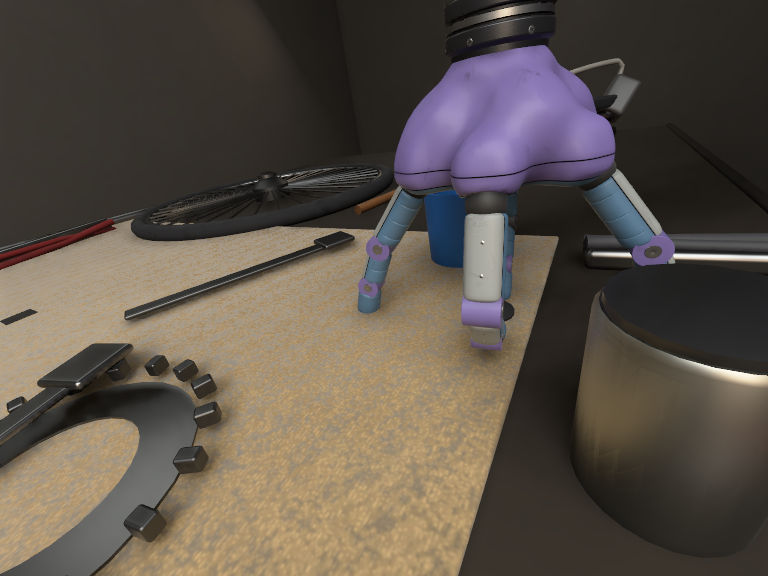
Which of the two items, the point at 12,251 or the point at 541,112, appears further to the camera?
the point at 12,251

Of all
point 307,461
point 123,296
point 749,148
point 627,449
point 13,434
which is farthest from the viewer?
point 749,148

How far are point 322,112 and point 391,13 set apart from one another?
0.787 metres

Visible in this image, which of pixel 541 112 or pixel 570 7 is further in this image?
pixel 570 7

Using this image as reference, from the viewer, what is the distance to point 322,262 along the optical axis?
45.5 cm

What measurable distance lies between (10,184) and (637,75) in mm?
2876

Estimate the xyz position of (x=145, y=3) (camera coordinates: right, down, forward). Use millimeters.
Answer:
(-1022, -1219, 1445)

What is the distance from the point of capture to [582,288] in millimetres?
319

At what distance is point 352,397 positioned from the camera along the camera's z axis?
227 mm

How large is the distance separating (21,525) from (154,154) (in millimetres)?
1767

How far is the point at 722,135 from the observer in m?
1.788

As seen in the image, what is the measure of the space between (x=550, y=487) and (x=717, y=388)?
0.315 feet

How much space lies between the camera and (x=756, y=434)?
10.2cm

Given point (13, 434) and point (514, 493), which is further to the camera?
point (13, 434)

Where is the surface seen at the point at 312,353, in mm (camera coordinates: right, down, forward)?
(-59, 54, 278)

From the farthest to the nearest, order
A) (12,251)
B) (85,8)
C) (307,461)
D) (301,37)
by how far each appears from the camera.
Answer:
(301,37) → (85,8) → (12,251) → (307,461)

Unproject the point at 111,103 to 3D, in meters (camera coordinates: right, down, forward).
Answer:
(-1.119, -0.758, 1.384)

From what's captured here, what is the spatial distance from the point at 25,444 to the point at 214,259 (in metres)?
0.342

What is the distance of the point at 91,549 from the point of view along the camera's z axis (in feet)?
0.531

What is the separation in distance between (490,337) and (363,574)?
0.134 metres

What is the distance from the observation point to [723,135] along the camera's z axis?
70.34 inches

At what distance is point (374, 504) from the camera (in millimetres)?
163

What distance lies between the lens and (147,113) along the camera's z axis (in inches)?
58.98
